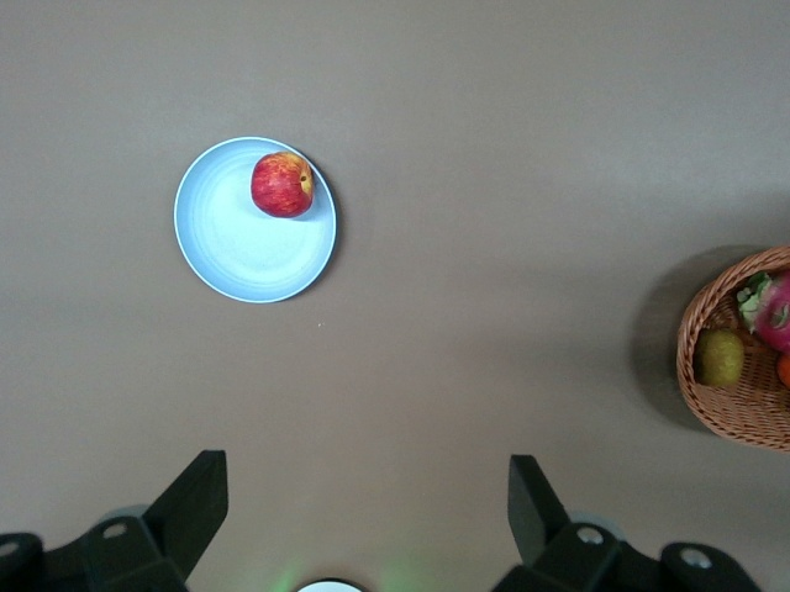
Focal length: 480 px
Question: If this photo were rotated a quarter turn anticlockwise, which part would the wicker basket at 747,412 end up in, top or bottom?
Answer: top

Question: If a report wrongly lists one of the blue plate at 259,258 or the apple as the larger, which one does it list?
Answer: the apple

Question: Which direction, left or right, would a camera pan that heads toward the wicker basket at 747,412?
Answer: right

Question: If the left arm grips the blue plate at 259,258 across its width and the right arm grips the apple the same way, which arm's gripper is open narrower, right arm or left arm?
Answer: right arm

